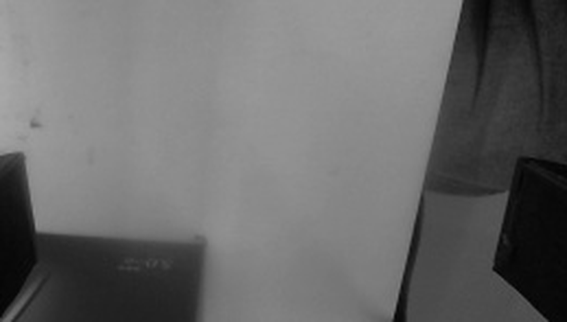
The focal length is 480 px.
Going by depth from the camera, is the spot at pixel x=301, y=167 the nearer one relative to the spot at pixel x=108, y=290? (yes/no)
no
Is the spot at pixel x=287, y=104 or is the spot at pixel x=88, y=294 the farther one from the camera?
spot at pixel x=287, y=104
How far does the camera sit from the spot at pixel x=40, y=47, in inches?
10.8
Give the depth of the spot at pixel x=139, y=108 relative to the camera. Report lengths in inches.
11.6
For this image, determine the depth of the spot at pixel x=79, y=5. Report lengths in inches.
10.6
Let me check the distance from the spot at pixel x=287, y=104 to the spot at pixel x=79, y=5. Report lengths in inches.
5.5
